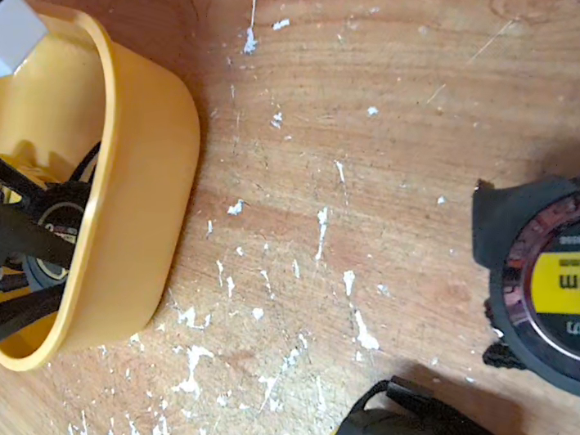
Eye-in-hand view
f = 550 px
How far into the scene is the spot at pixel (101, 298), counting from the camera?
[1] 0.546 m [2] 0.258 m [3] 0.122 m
2
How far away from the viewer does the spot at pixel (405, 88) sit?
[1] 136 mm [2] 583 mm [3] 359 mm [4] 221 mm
4
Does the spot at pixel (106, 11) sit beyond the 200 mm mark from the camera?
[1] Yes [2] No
1
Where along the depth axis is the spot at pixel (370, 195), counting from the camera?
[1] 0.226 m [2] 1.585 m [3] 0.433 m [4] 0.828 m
1
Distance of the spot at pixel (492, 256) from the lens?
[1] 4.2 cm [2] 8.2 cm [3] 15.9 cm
3
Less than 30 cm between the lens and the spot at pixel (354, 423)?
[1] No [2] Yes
2
